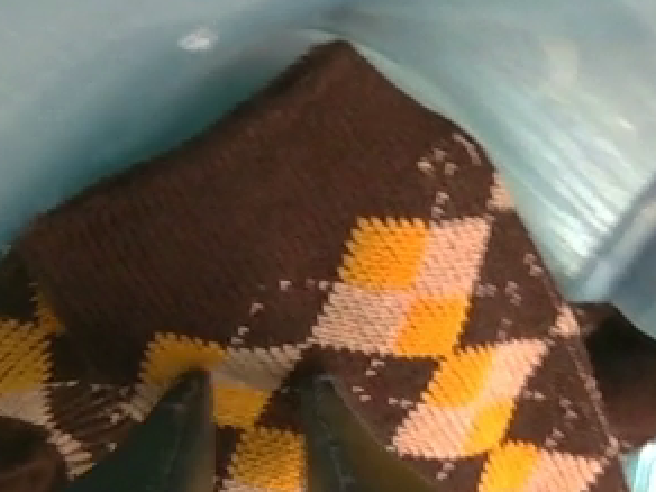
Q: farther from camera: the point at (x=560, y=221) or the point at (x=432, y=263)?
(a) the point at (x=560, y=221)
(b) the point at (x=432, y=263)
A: a
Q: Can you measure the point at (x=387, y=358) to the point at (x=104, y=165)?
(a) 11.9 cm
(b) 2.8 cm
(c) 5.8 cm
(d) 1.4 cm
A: c
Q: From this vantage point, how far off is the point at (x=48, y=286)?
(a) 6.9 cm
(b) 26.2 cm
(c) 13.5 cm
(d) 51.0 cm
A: c
